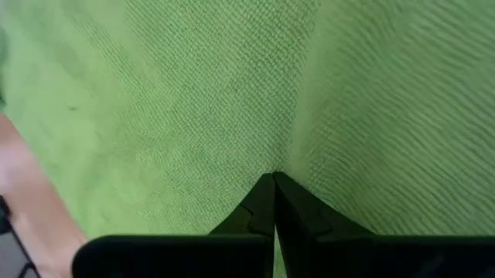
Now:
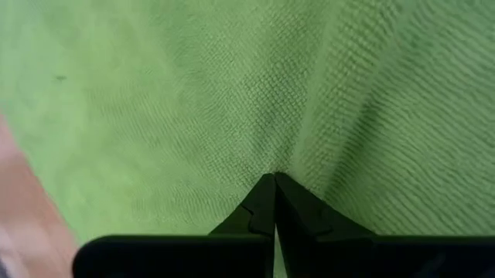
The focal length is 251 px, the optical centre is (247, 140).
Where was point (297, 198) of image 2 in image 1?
on the gripper
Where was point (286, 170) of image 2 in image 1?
moved
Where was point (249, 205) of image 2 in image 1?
on the gripper
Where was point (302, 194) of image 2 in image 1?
on the gripper
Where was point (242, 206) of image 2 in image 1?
on the gripper
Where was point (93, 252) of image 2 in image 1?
on the gripper
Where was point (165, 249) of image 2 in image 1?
on the gripper
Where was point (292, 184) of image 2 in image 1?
on the gripper
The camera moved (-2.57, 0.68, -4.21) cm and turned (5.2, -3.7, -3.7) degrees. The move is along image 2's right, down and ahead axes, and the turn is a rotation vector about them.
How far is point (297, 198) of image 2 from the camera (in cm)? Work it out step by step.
Match in image 1: it moves with the camera, so can't triangulate
Depth by eye ≈ 7.9 cm
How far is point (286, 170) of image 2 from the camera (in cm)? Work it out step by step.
Match in image 1: it moved, so can't triangulate
Depth by eye ≈ 10.4 cm
